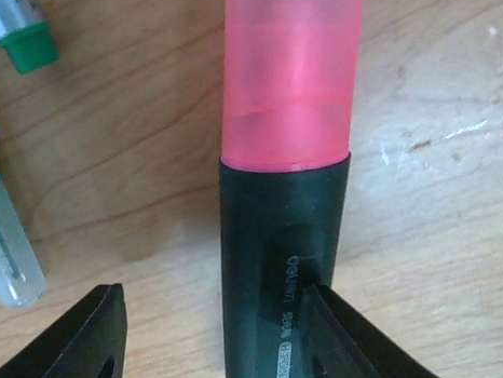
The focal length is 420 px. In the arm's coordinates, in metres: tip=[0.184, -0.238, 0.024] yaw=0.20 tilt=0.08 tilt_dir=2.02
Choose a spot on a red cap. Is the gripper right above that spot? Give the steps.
Red cap: pixel (290, 37)
Going straight down, the gripper lands at: (214, 299)
Error right in the picture: about 0.014 m
Error up in the picture: about 0.059 m
Picture right, in the arm's axes = (cos(yaw), sin(yaw)) = (cos(0.20), sin(0.20)) = (0.980, 0.199)
Picture up, in the arm's axes = (-sin(yaw), cos(yaw)) = (-0.199, 0.980)
Move = error right * picture right + error up * picture up = 0.014 * (0.980, 0.199) + 0.059 * (-0.199, 0.980) = (0.002, 0.061) m
Goal = tip + move = (0.184, -0.238) + (0.002, 0.061) = (0.186, -0.177) m
Distance to move = sqrt(0.002^2 + 0.061^2) = 0.061 m
Lined up (within 0.02 m)? 0.061 >= 0.02, so no
